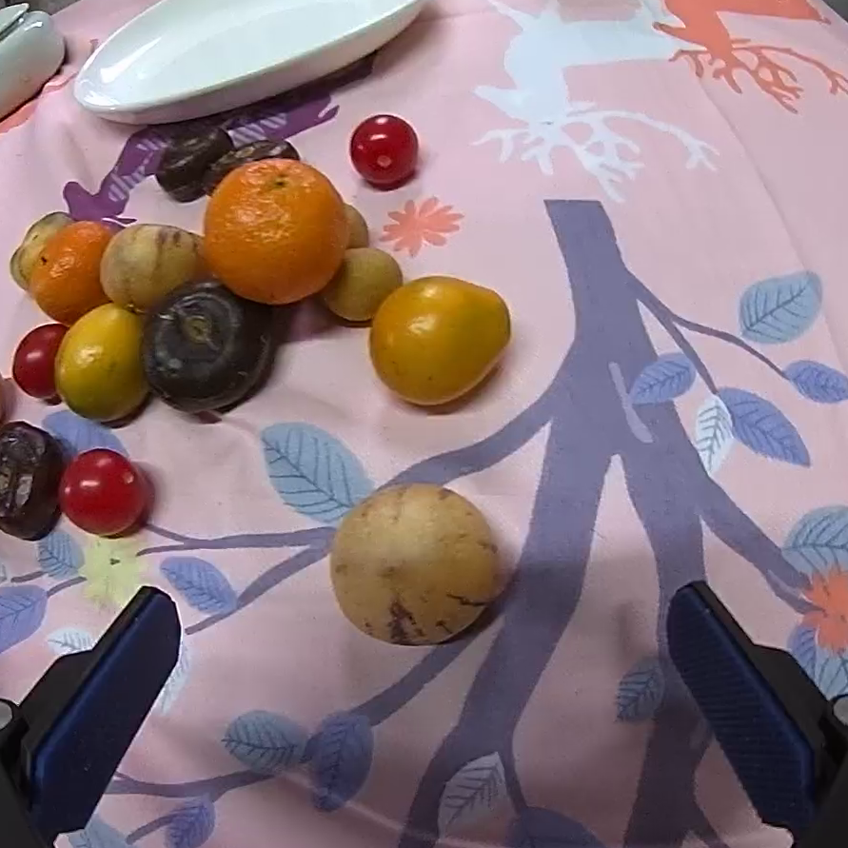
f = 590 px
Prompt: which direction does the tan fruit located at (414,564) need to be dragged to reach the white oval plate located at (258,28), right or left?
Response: Left.

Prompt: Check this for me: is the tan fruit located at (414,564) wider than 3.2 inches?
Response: No.

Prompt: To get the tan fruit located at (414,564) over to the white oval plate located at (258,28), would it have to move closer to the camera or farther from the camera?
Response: Farther.

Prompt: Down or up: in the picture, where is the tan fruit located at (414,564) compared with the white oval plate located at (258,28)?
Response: Down.

